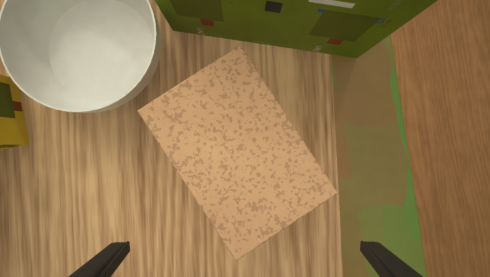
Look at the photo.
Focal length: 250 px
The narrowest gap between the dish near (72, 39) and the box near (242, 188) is 0.6 inches.
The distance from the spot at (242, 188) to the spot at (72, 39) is 6.6 inches.
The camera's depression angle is 89 degrees.
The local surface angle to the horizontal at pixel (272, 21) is 90 degrees.
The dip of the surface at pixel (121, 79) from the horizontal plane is 0 degrees.
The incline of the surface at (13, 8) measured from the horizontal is 87 degrees.
